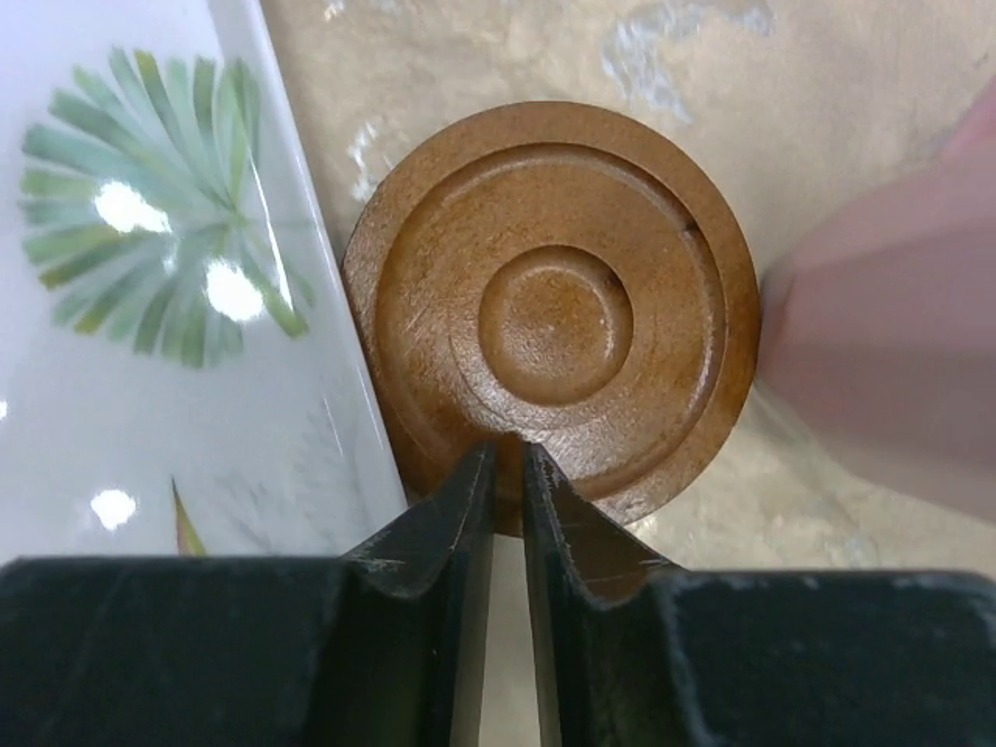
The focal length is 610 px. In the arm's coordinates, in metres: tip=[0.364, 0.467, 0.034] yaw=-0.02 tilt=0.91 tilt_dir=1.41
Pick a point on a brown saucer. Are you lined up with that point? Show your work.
Brown saucer: pixel (551, 284)
Spot straight below the gripper: (501, 455)
Error right in the image ≈ 0.012 m
Error up in the image ≈ 0.042 m
Image right, in the arm's axes = (cos(yaw), sin(yaw)) = (cos(-0.02), sin(-0.02)) = (1.000, -0.020)
Image up, in the arm's axes = (-sin(yaw), cos(yaw)) = (0.020, 1.000)
Move = error right * image right + error up * image up = 0.012 * (1.000, -0.020) + 0.042 * (0.020, 1.000) = (0.013, 0.042) m
Target = tip + move = (0.364, 0.467) + (0.013, 0.042) = (0.377, 0.509) m
Length of the move = sqrt(0.013^2 + 0.042^2) = 0.044 m
Lined up (within 0.02 m)? 0.044 >= 0.02, so no
